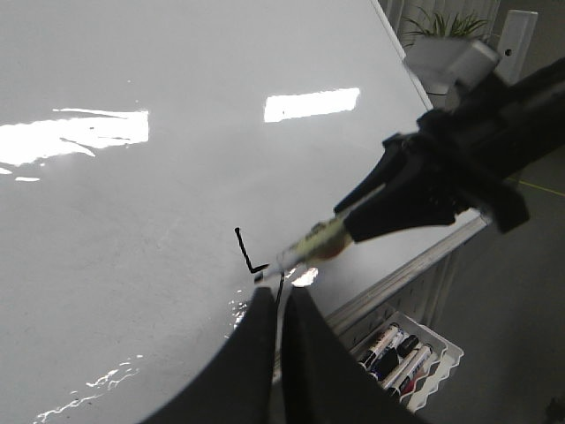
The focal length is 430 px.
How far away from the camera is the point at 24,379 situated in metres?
0.232

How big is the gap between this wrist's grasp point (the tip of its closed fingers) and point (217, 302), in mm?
213

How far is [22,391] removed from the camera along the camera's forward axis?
22.9 cm

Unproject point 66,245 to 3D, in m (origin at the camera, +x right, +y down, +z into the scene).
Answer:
(-0.133, 0.031, 0.270)

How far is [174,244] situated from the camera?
1.036 feet

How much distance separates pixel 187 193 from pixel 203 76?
0.388ft

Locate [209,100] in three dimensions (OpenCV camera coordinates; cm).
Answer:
(-6.6, -8.4, 38.9)

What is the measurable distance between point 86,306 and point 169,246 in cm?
6.8

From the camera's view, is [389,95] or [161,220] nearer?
[161,220]

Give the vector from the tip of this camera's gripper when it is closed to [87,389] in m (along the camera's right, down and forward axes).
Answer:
(-0.110, 0.077, 0.132)

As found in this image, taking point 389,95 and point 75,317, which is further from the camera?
point 389,95

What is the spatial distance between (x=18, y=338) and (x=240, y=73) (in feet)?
0.957

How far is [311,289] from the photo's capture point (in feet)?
1.298

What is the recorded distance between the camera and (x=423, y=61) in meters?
0.305

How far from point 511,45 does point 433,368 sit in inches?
18.18

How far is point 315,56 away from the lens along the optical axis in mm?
529

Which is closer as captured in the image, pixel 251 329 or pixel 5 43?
pixel 251 329

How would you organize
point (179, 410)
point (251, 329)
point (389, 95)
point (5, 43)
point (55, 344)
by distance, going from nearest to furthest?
point (179, 410) < point (251, 329) < point (55, 344) < point (5, 43) < point (389, 95)

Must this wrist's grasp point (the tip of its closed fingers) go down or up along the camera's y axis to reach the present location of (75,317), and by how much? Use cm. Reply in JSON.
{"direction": "down", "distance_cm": 3.9}

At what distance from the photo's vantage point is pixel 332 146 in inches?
19.18

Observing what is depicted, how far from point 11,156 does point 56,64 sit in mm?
77

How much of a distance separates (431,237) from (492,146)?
0.301 metres

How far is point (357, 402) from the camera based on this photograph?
66mm

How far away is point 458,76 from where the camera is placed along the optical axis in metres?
0.278

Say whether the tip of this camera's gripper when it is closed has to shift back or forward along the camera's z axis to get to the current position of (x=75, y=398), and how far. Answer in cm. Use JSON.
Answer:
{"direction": "forward", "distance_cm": 12.6}

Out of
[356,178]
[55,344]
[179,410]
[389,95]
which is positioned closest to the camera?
[179,410]

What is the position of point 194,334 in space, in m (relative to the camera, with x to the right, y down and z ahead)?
(-0.060, 0.095, 0.298)
